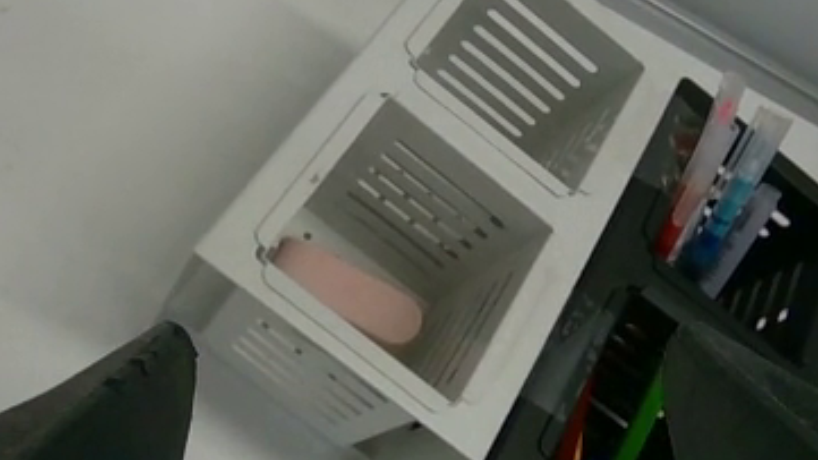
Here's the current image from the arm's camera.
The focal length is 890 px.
> The black container at (782,304) is where the pink eraser has to end up. Which way does it move, left or right?
right
> Looking at the picture, would you say the white container at (465,157) is left or right of the black container at (782,304)?
left
> which way does the pink eraser move in the image to get to the white container at (465,157), up or down?
up
> Can you confirm whether the white container at (465,157) is wider than 4 centimetres? True or false?
true
